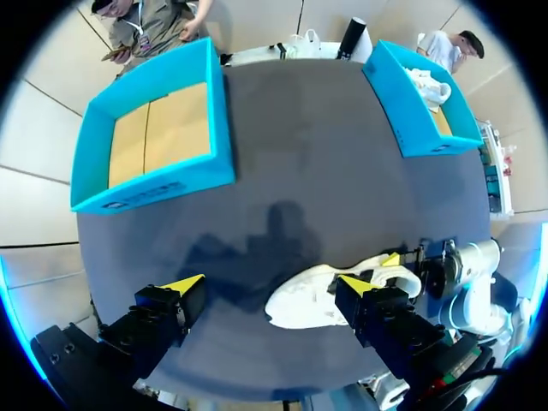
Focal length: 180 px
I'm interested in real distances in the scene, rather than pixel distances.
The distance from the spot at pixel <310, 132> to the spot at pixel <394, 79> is 0.27 meters.
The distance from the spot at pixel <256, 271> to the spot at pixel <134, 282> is 0.32 meters.
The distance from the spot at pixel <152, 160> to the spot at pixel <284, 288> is 0.39 meters.
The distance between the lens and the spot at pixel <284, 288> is 0.30 meters.
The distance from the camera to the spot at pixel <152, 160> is 0.34 meters.
